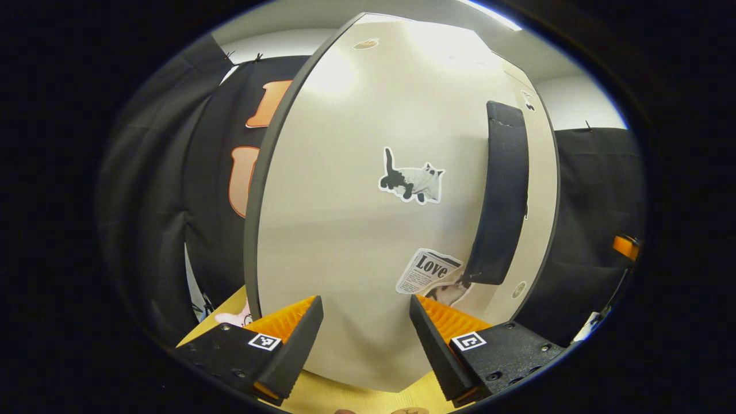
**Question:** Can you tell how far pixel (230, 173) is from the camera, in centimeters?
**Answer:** Roughly 46.0 centimeters.

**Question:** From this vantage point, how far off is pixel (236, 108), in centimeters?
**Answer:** 43.8 centimeters, roughly.

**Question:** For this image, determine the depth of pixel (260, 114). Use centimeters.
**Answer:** Around 46.5 centimeters.

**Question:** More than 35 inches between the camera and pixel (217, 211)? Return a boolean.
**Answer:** false

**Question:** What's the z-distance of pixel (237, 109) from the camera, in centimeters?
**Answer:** Maybe 43.9 centimeters.

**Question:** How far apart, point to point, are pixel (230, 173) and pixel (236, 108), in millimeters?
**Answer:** Roughly 288 millimeters.

